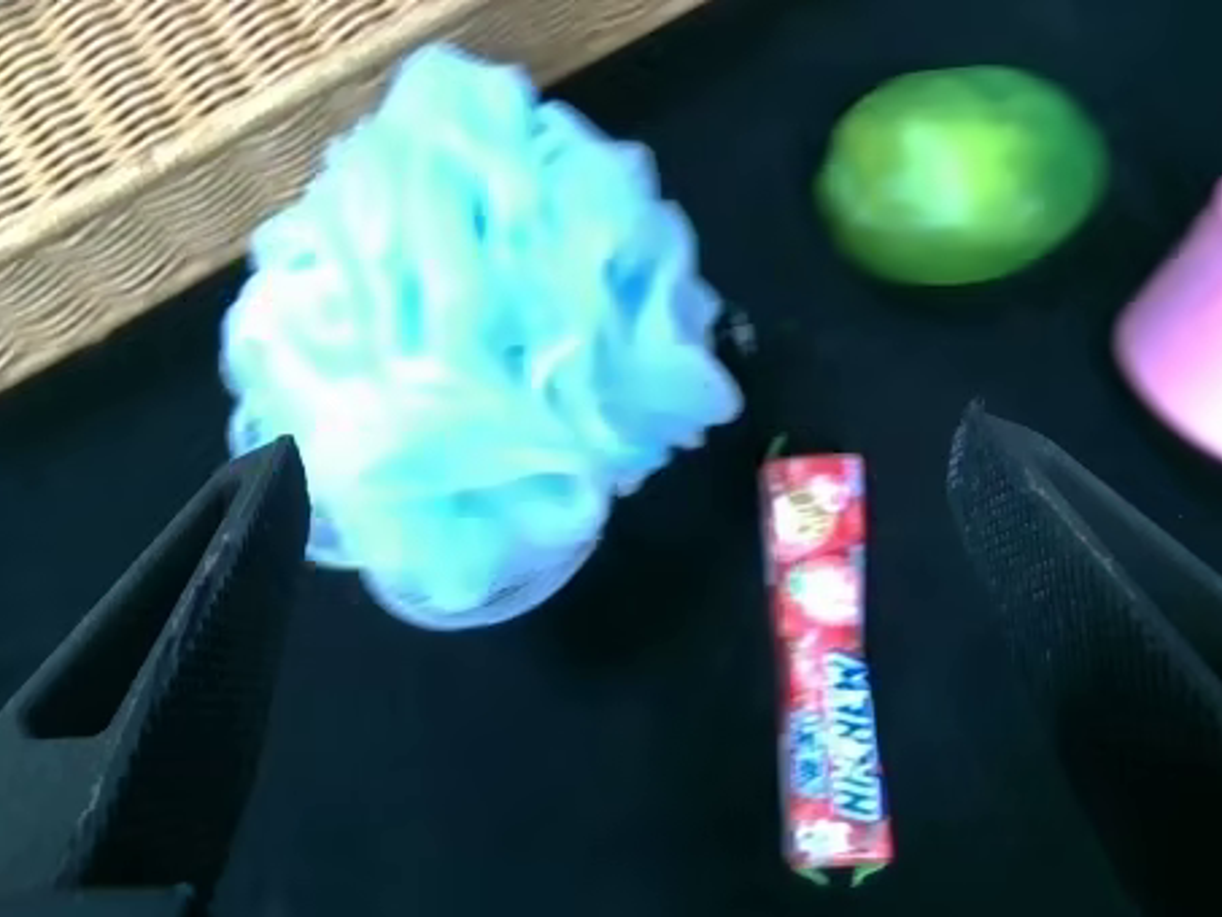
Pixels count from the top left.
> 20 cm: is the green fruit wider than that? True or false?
false
